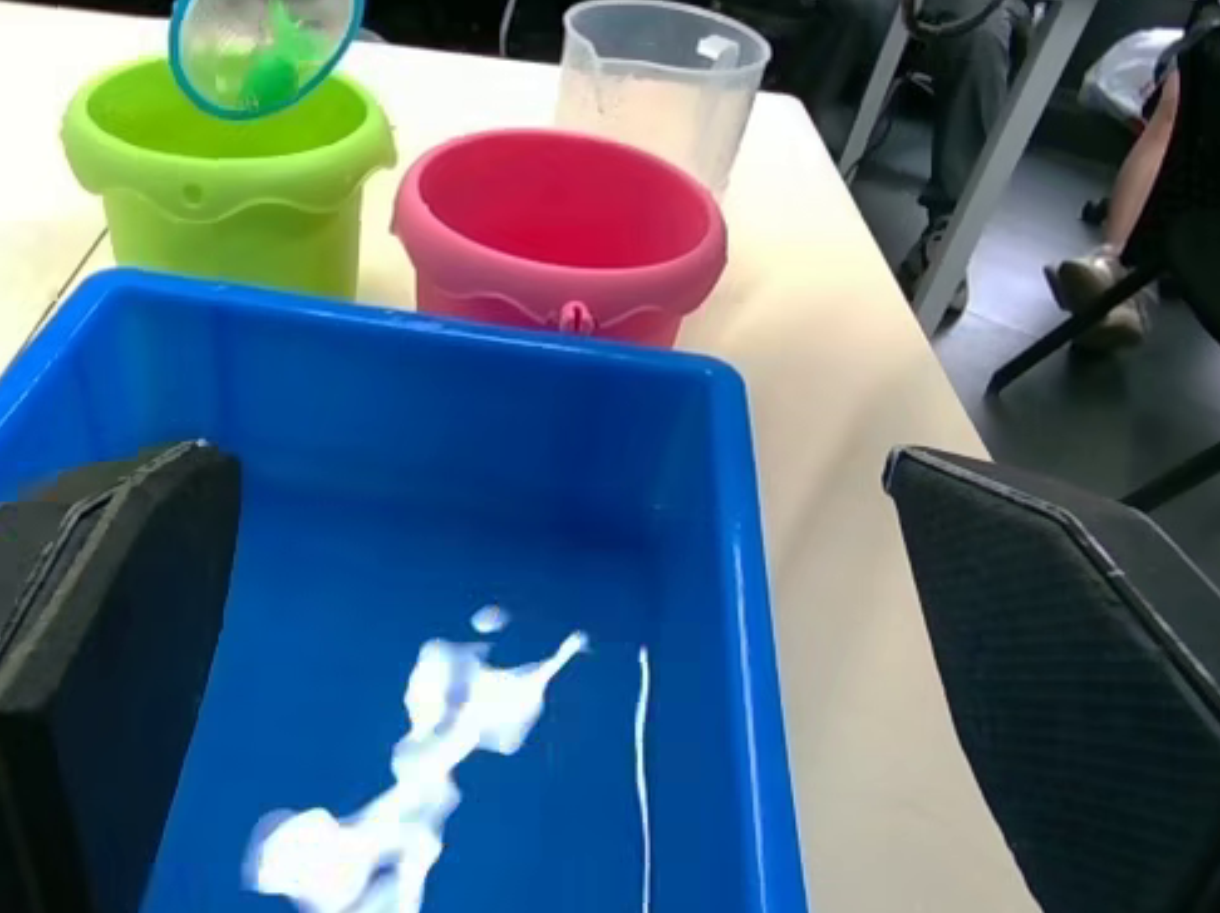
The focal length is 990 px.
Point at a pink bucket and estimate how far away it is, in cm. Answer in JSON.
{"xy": [525, 226], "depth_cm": 36.9}
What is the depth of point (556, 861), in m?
0.216
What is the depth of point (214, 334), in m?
0.276
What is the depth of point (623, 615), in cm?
27.7
